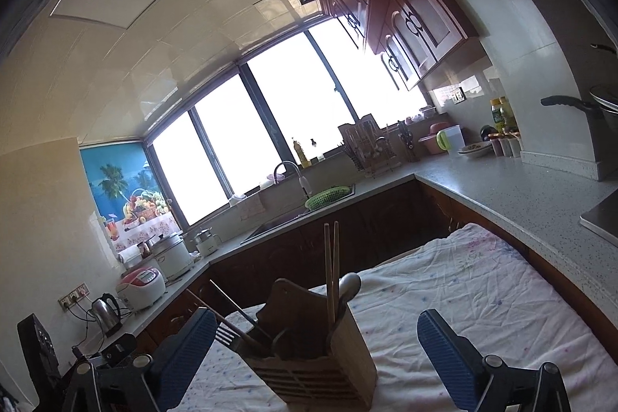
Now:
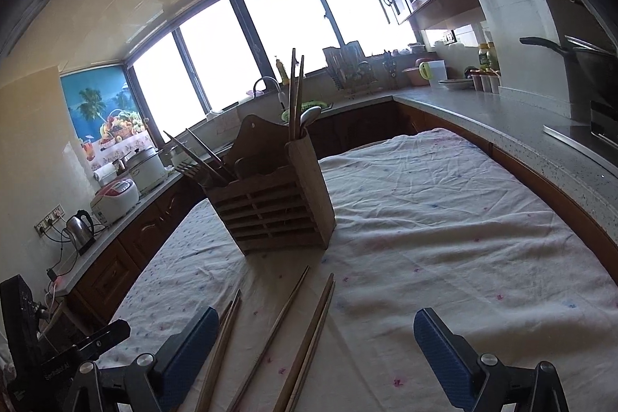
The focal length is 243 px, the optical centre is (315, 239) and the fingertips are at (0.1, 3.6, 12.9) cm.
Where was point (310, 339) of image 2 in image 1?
out of view
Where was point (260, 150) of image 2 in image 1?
[296, 314]
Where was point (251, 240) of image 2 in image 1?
[293, 396]
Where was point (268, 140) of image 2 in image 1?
[304, 308]
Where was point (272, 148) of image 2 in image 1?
[308, 313]
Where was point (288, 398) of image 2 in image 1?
out of view
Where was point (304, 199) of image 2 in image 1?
[348, 381]
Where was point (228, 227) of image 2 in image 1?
[268, 384]
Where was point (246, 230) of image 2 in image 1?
[287, 390]
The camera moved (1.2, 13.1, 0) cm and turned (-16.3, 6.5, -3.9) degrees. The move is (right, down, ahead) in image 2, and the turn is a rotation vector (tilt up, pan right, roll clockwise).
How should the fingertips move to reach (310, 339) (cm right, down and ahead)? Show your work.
Same point in image 1: out of view, so can't triangulate
Depth ≈ 20.7 cm
Right of the camera ≈ -0.4 cm
Down from the camera ≈ 9.1 cm
From the fingertips = (right, down, depth) - fingertips = (-0.4, 9.1, 20.7) - (0.1, 3.6, 12.9) = (-0.5, 5.5, 7.8) cm
If I closed now, would that point be between the fingertips? no
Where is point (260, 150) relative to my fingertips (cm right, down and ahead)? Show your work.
Same point in image 1: (296, 314)
Lens distortion: too large to triangulate
Depth ≈ 31.1 cm
Right of the camera ≈ -7.5 cm
Down from the camera ≈ -12.2 cm
From the fingertips = (right, down, depth) - fingertips = (-7.5, -12.2, 31.1) - (0.1, 3.6, 12.9) = (-7.6, -15.8, 18.2) cm
If I closed now, would that point be between the fingertips? no
